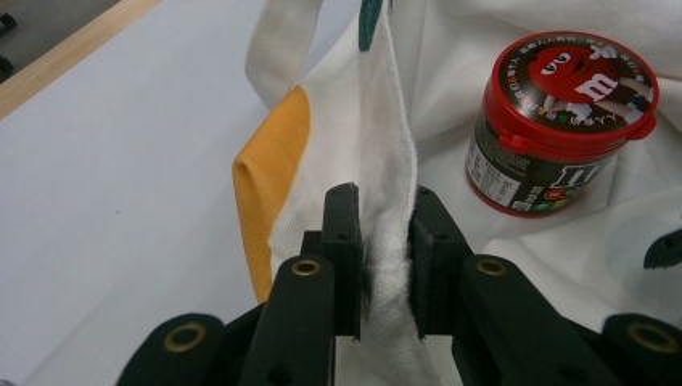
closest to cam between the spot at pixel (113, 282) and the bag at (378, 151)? The bag at (378, 151) is closer.
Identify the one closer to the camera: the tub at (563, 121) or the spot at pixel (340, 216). The spot at pixel (340, 216) is closer to the camera.
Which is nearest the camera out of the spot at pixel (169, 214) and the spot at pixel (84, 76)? the spot at pixel (169, 214)
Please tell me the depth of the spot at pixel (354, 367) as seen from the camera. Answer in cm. The camera is 9.2 centimeters from the spot at pixel (354, 367).
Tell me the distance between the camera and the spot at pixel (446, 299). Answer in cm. I'd say 8.0 centimeters.
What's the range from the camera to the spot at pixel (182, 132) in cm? 26.4 centimeters or so.
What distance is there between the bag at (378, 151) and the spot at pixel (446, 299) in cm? Just about 5.5 centimeters.
